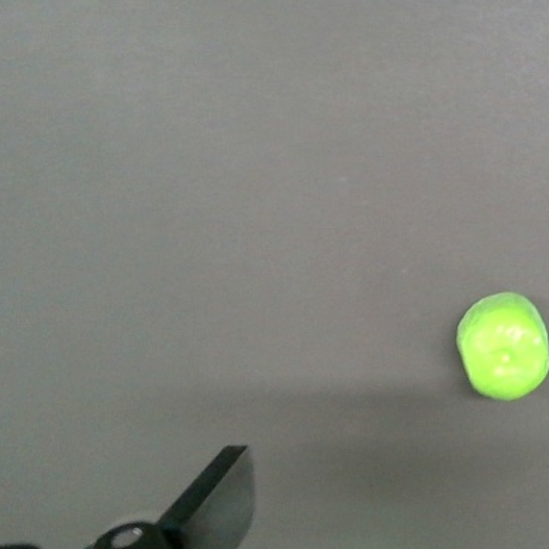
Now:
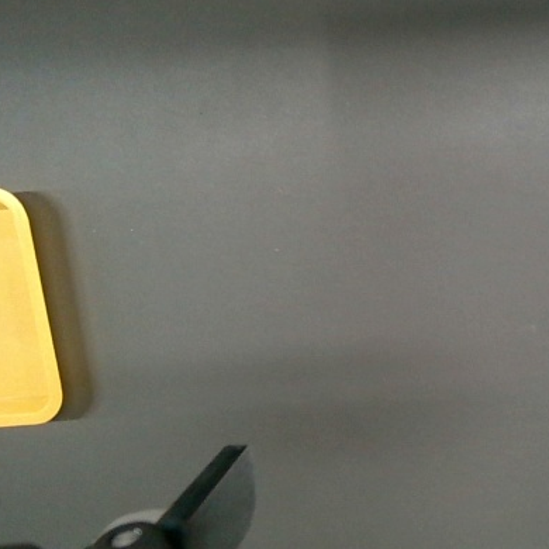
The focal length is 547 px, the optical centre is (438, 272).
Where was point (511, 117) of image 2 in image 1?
out of view
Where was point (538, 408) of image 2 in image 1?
[347, 296]
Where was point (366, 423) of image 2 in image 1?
[120, 303]
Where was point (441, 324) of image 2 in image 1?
[217, 168]
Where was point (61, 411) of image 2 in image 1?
out of view
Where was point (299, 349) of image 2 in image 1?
[33, 196]
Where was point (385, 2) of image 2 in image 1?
out of view
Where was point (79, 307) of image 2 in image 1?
out of view
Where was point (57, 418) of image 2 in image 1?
out of view
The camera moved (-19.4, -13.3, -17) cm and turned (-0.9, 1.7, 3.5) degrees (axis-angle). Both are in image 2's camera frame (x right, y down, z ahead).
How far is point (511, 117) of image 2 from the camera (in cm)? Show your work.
Same point in image 1: out of view, so can't triangulate
Estimated depth ≈ 55.6 cm
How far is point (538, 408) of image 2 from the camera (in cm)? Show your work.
Same point in image 1: (347, 296)
Lens distortion: small
Without the rotation = (347, 296) rotated by (0.9, -1.7, -3.5) degrees = (332, 294)
Disparity in x = 332 − 538 = -206 px
Pixels from centre = 332 − 438 = -106 px
Depth = (focal length × move right − pixels from centre × move ahead) / disparity = (547 × (-19.4) − (-106) × (-17)) / (-206) = (-10611.8 − 1802) / (-206) = -12413.8 / (-206) = 60.3 cm
